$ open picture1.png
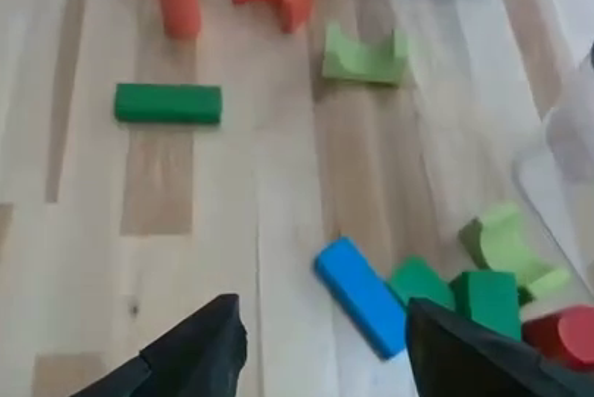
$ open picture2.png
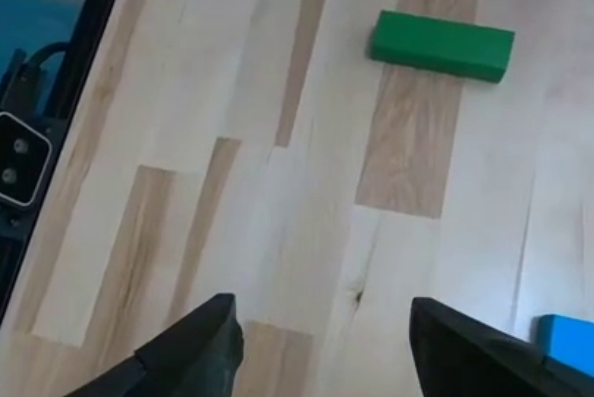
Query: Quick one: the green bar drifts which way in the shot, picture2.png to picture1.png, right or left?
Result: Left.
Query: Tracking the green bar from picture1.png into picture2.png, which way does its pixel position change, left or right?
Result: Right.
